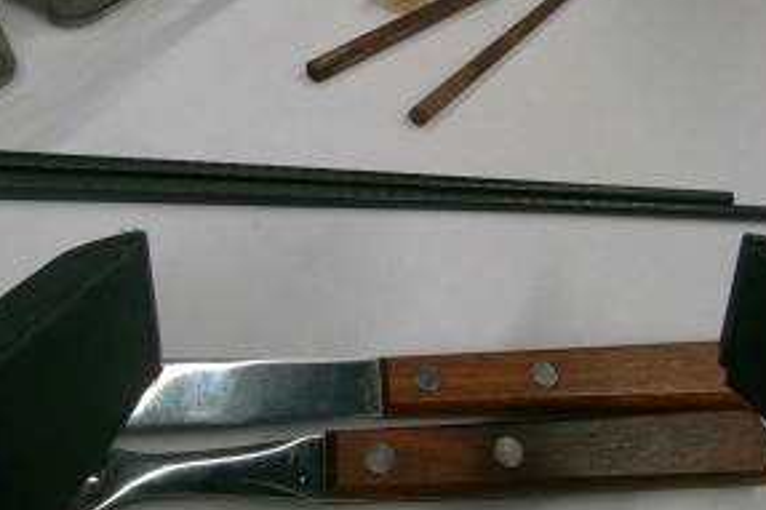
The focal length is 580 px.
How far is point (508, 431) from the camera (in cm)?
12.0
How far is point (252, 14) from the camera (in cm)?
21.7
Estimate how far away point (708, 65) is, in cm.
23.4
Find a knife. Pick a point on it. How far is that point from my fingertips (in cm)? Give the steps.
Where the fingertips would meet: at (436, 251), depth: about 11.4 cm
Knife: at (663, 377), depth: about 13.2 cm
Ahead = object depth - fingertip depth = 13.2 - 11.4 = 1.8 cm
Right of the fingertips: about 5.3 cm
Down from the fingertips: about 3.0 cm
Distance = sqrt(ahead^2 + right^2 + down^2) = sqrt(1.8^2 + 5.3^2 + 3.0^2) = 6.4 cm
